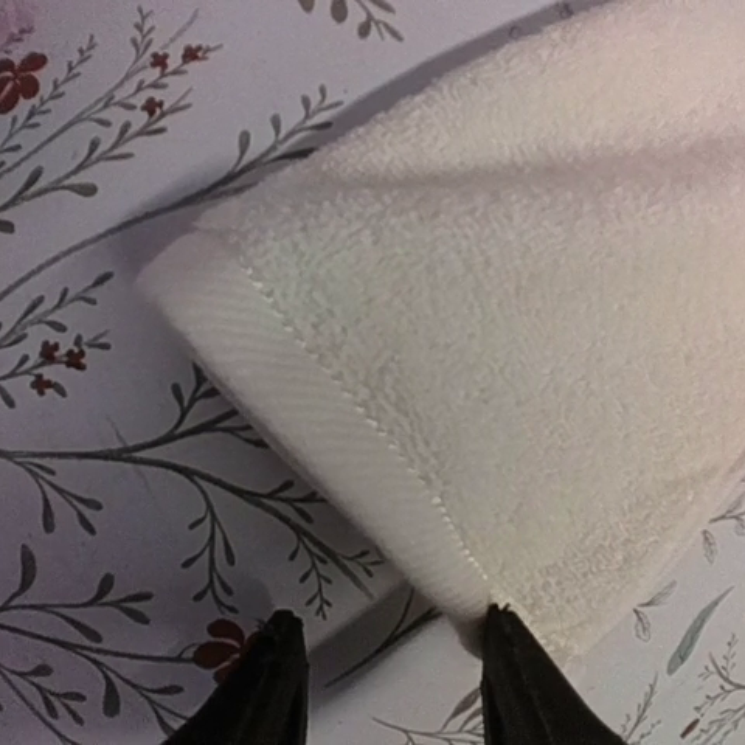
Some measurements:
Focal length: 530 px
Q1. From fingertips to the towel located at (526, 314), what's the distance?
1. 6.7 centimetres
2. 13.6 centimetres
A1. 1

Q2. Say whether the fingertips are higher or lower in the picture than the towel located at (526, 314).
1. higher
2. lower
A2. 2

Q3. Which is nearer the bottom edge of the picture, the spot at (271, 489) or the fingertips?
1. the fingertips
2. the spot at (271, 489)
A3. 1

